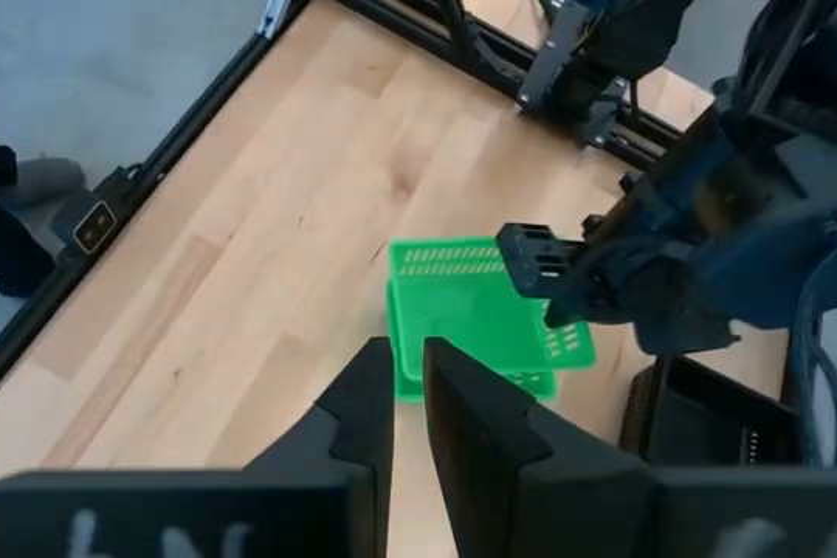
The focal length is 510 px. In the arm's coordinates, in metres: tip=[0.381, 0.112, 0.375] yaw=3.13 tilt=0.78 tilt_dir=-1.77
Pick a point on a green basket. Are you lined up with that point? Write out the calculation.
Green basket: at (454, 301)
Where the gripper would land if lowered vertically: (286, 460)
Offset right in the picture ≈ 0.149 m
Offset up in the picture ≈ 0.144 m
Picture right, in the arm's axes = (cos(yaw), sin(yaw)) = (cos(3.13), sin(3.13)) = (-1.000, 0.012)
Picture up, in the arm's axes = (-sin(yaw), cos(yaw)) = (-0.012, -1.000)
Move = offset right · picture right + offset up · picture up = 0.149 · (-1.000, 0.012) + 0.144 · (-0.012, -1.000) = (-0.151, -0.142) m
Goal = tip + move = (0.381, 0.112) + (-0.151, -0.142) = (0.230, -0.030) m
Distance to move = √((-0.151)² + (-0.142)²) = 0.207 m
Lined up (within 0.02 m)? 0.207 ≥ 0.02, so no
